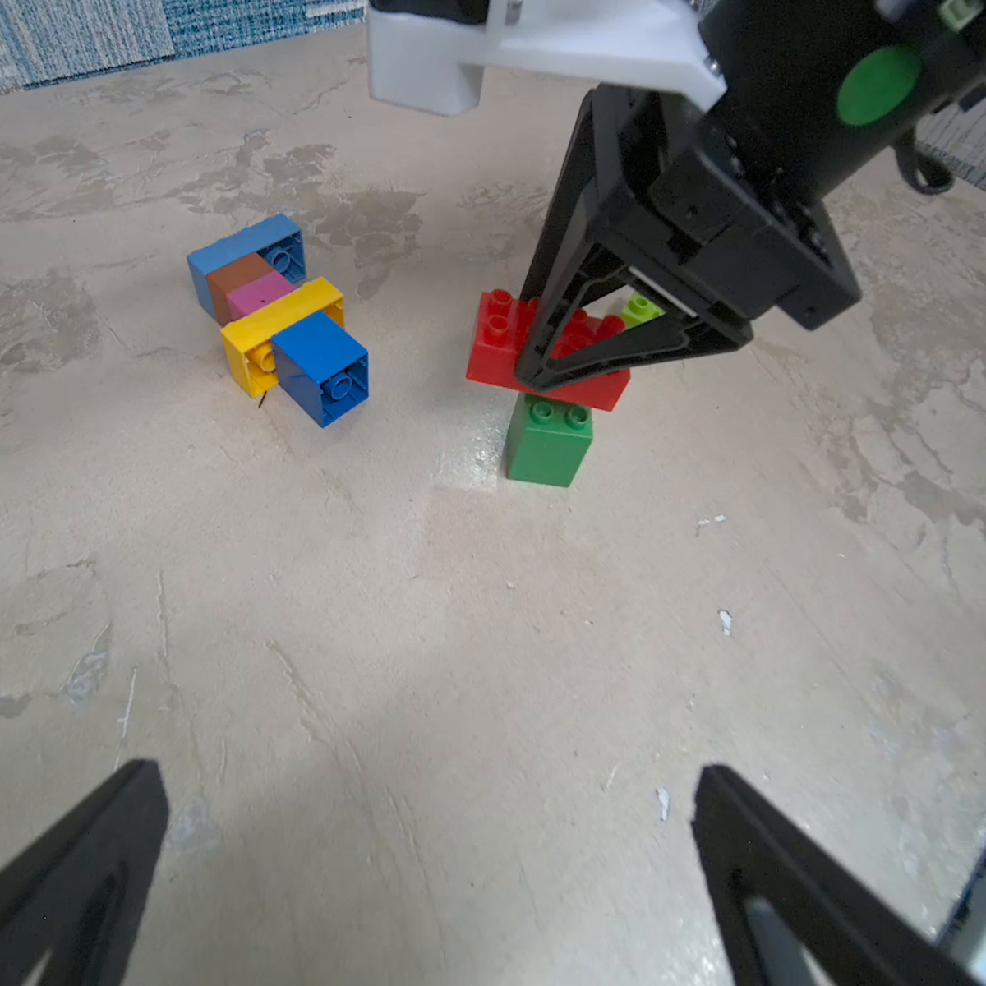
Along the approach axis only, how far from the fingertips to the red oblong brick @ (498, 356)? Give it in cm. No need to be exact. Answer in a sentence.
Depth-wise, along the approach, the red oblong brick @ (498, 356) lies in front of the fingers by 16 cm.

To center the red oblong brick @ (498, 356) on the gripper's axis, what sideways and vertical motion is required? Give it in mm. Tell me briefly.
Shift 25 mm right and 28 mm up.

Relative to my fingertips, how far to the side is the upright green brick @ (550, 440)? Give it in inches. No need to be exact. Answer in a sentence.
The sideways correction needed to align the end effector with the upright green brick @ (550, 440) is 2 in right.

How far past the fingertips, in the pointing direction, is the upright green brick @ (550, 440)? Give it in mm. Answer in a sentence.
Ignoring sideways offset, the upright green brick @ (550, 440) is ahead of the fingertips along the tool axis by 162 mm.

